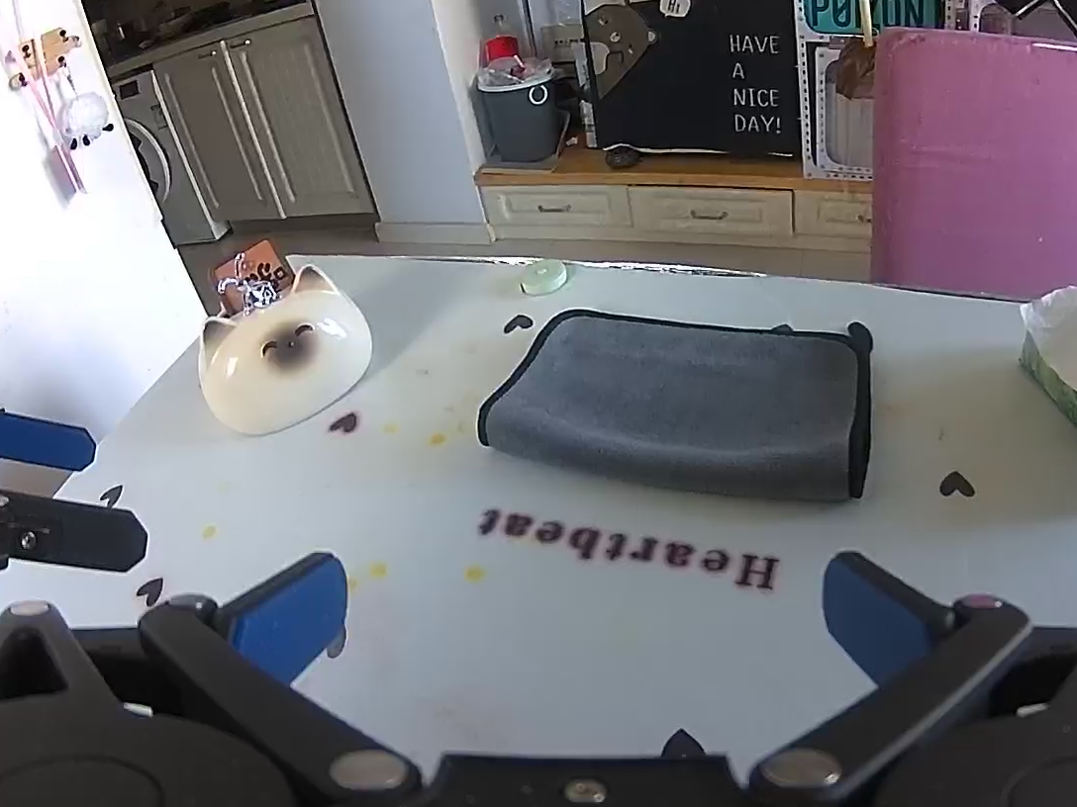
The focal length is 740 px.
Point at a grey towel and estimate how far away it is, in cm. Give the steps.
Position in the image: (649, 402)
Edge pixels: (493, 395), (869, 414)
Size in pixels = √((869 − 493)² + (414 − 395)²) = 376 px
Actual size ≈ 30.0 cm
Distance = focal length × actual size ÷ size in pixels = 740 × 30.0 ÷ 376 = 59.0 cm
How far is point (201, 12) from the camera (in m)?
2.426
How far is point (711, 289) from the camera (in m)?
0.727
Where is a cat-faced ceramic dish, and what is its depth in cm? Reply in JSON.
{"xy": [275, 366], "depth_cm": 62.1}
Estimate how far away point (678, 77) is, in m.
1.934
